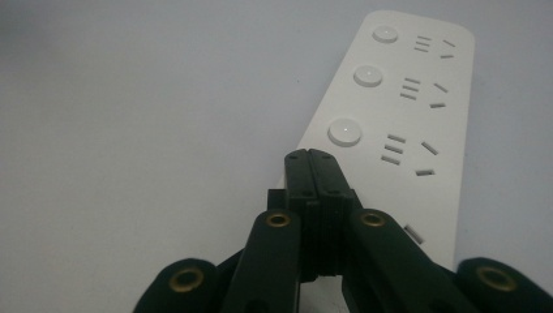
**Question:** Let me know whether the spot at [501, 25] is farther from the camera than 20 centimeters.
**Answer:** Yep.

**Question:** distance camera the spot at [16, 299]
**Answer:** 12.0 centimeters.

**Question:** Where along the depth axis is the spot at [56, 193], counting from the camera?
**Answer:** 14.9 centimeters.

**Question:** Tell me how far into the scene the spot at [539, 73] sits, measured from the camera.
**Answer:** 20.4 centimeters.

